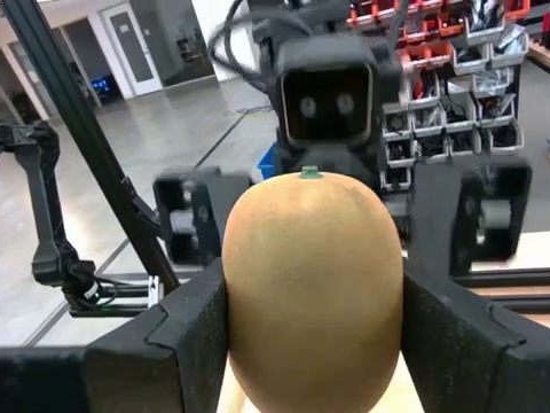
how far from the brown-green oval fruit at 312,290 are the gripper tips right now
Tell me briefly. The brown-green oval fruit at 312,290 lies roughly 2.8 cm from the fingertips.
